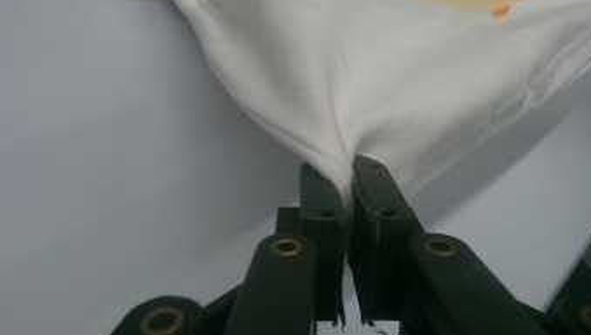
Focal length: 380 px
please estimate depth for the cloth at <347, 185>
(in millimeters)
About 93 millimeters.
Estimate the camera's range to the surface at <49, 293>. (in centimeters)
About 14.0 centimeters.
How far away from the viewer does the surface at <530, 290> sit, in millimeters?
About 190 millimeters.
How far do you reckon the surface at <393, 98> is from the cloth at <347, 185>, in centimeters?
About 5.4 centimeters.
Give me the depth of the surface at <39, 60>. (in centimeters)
About 19.8 centimeters.
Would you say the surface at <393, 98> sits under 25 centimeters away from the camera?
Yep.
